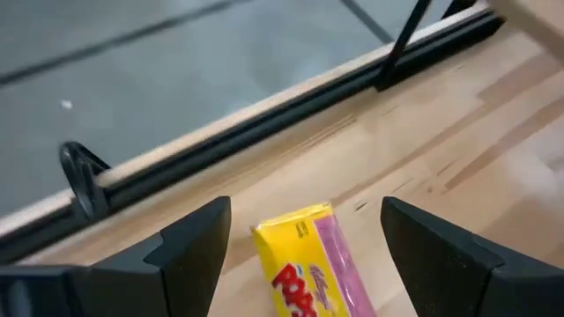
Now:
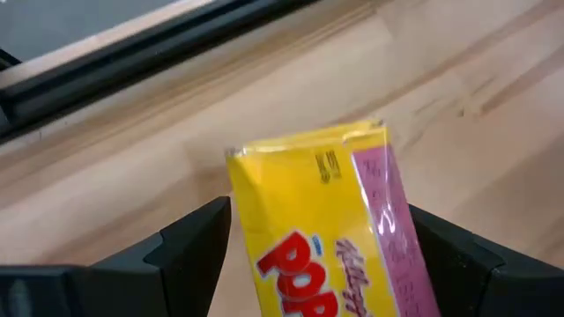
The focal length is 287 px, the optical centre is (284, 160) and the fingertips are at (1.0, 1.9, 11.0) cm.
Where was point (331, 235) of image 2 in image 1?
[306, 264]
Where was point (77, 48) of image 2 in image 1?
[150, 157]
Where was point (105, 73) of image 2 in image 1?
[167, 173]
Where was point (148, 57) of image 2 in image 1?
[196, 162]
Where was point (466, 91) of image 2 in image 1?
[432, 173]
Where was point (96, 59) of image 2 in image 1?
[163, 164]
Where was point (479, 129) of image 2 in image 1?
[446, 201]
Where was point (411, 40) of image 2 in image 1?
[386, 138]
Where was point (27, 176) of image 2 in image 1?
[110, 246]
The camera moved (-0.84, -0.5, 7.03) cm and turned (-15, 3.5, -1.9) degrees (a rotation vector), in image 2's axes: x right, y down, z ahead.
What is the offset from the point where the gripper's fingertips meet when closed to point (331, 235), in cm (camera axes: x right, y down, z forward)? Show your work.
In image 1: (306, 264)
Lens distortion: small
With the camera's turn undone = (306, 264) rotated by (15, -3.5, 1.9) degrees = (286, 185)
Disparity in y = 185 − 235 = -50 px
Pixels from centre = 185 − 160 = 25 px
Depth = (focal length × move down − pixels from centre × move ahead) ÷ disparity = (287 × (-0.5) − 25 × 7.03) ÷ (-50) = (-143.5 − 175.75) ÷ (-50) = -319.25 ÷ (-50) = 6.4 cm
Right of the camera = (x − centre x) × depth ÷ focal length = (331 − 284) × 6.4 ÷ 287 = 1.0 cm
Down from the camera = (y − centre y) × depth ÷ focal length = (235 − 160) × 6.4 ÷ 287 = 1.7 cm
Offset = (right, down, depth) − fingertips = (1.0, 1.7, 6.4) − (1.0, 1.9, 11.0) = (0.0, -0.2, -4.6) cm
Between the fingers? maybe
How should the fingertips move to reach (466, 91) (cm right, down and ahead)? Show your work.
In image 1: (432, 173)
Lens distortion: small
With the camera's turn undone = (432, 173) rotated by (15, -3.5, 1.9) degrees = (414, 102)
Disparity in x = 414 − 466 = -52 px
Pixels from centre = 414 − 284 = 130 px
Depth = (focal length × move right − pixels from centre × move ahead) ÷ disparity = (287 × (-0.84) − 130 × 7.03) ÷ (-52) = (-241.08 − 913.9) ÷ (-52) = -1154.98 ÷ (-52) = 22.2 cm
Right of the camera ≈ 14.3 cm
Down from the camera ≈ -5.5 cm
Offset = (right, down, depth) − fingertips = (14.3, -5.5, 22.2) − (1.0, 1.9, 11.0) = (13.3, -7.4, 11.2) cm
Between the fingers? no
